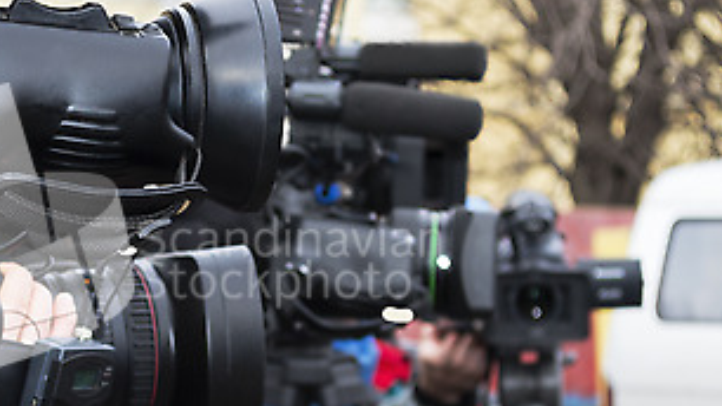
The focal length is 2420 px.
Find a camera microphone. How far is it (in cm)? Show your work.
Pixel: (388, 109)
Edges: (289, 95), (482, 123)
Apparent size = √((482 − 289)² + (123 − 95)²) = 195 px
True size ≈ 18.9 cm
Distance = focal length × true size ÷ apparent size = 2420 × 18.9 ÷ 195 = 234.6 cm
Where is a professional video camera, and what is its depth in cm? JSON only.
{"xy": [373, 175], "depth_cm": 249.9}
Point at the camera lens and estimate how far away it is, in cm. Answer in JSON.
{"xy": [147, 90], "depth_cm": 149.9}
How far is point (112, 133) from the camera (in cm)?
149.5
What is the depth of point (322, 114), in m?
2.393
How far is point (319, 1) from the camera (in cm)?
235.7
